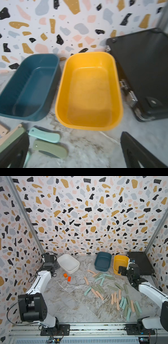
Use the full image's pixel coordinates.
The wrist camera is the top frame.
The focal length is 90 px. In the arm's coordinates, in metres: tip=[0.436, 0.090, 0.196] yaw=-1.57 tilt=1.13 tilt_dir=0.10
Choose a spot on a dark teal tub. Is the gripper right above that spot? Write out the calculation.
Dark teal tub: at (30, 89)
Where the gripper would land: (89, 151)
Error right in the image ≈ -0.214 m
Error up in the image ≈ 0.185 m
Image right, in the arm's axes = (cos(yaw), sin(yaw)) = (cos(-1.57), sin(-1.57)) = (0.001, -1.000)
Image up, in the arm's axes = (-sin(yaw), cos(yaw)) = (1.000, 0.001)
Move = error right × image right + error up × image up = -0.214 × (0.001, -1.000) + 0.185 × (1.000, 0.001) = (0.185, 0.214) m
New position = tip + move = (0.436, 0.090) + (0.185, 0.214) = (0.621, 0.304) m
Length of the move = √(0.185² + 0.214²) = 0.283 m
Lined up (within 0.02 m)? 0.283 ≥ 0.02, so no
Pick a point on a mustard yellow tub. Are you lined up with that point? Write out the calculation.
Mustard yellow tub: at (88, 93)
Where the gripper would land: (89, 151)
Error right in the image ≈ 0.009 m
Error up in the image ≈ 0.152 m
Image right, in the arm's axes = (cos(yaw), sin(yaw)) = (cos(-1.57), sin(-1.57)) = (0.001, -1.000)
Image up, in the arm's axes = (-sin(yaw), cos(yaw)) = (1.000, 0.001)
Move = error right × image right + error up × image up = 0.009 × (0.001, -1.000) + 0.152 × (1.000, 0.001) = (0.152, -0.009) m
New position = tip + move = (0.436, 0.090) + (0.152, -0.009) = (0.588, 0.081) m
Length of the move = √(0.152² + (-0.009)²) = 0.152 m
Lined up (within 0.02 m)? 0.152 ≥ 0.02, so no
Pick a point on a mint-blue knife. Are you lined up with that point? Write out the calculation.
Mint-blue knife: at (44, 136)
Where the gripper would land: (89, 151)
Error right in the image ≈ -0.121 m
Error up in the image ≈ 0.031 m
Image right, in the arm's axes = (cos(yaw), sin(yaw)) = (cos(-1.57), sin(-1.57)) = (0.001, -1.000)
Image up, in the arm's axes = (-sin(yaw), cos(yaw)) = (1.000, 0.001)
Move = error right × image right + error up × image up = -0.121 × (0.001, -1.000) + 0.031 × (1.000, 0.001) = (0.031, 0.121) m
New position = tip + move = (0.436, 0.090) + (0.031, 0.121) = (0.467, 0.211) m
Length of the move = √(0.031² + 0.121²) = 0.125 m
Lined up (within 0.02 m)? 0.125 ≥ 0.02, so no
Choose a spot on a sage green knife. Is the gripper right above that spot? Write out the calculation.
Sage green knife: at (49, 148)
Where the gripper would land: (89, 151)
Error right in the image ≈ -0.100 m
Error up in the image ≈ 0.006 m
Image right, in the arm's axes = (cos(yaw), sin(yaw)) = (cos(-1.57), sin(-1.57)) = (0.001, -1.000)
Image up, in the arm's axes = (-sin(yaw), cos(yaw)) = (1.000, 0.001)
Move = error right × image right + error up × image up = -0.100 × (0.001, -1.000) + 0.006 × (1.000, 0.001) = (0.006, 0.100) m
New position = tip + move = (0.436, 0.090) + (0.006, 0.100) = (0.442, 0.190) m
Length of the move = √(0.006² + 0.100²) = 0.100 m
Lined up (within 0.02 m)? 0.100 ≥ 0.02, so no
